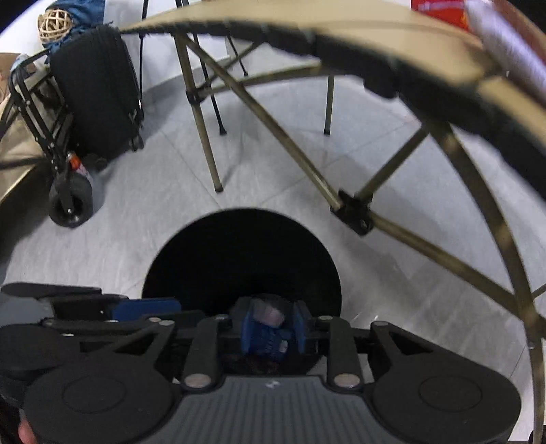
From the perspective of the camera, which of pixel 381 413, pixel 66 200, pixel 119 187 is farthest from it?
pixel 119 187

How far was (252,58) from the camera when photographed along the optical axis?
125.8 centimetres

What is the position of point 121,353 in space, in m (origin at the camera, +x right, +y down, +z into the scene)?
(-0.047, 0.033, 0.063)

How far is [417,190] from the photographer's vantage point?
65.5 cm

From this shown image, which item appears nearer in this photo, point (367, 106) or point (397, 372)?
point (397, 372)

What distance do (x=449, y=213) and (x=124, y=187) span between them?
3.418 ft

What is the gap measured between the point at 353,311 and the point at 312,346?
0.446 m

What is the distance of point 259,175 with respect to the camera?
2.341 feet

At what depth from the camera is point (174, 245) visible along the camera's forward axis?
296mm

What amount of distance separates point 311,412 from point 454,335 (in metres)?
0.592

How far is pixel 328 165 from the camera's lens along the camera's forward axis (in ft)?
2.355

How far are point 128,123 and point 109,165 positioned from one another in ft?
0.664

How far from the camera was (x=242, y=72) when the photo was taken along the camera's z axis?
44.48 inches

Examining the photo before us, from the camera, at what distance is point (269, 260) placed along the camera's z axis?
15.18 inches

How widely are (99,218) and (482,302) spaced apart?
1.150 metres

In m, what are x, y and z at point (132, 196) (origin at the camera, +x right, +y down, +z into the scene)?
(-0.455, -0.160, 0.719)

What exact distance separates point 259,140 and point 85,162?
0.726 m

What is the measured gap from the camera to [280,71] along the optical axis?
207 mm

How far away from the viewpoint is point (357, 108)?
88.4 cm

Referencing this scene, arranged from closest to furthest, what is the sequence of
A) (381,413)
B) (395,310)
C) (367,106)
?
(381,413) < (395,310) < (367,106)

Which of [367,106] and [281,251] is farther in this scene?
[367,106]

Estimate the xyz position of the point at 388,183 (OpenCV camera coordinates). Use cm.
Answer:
(33.7, -18.4, 67.2)

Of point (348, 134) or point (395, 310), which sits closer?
point (395, 310)
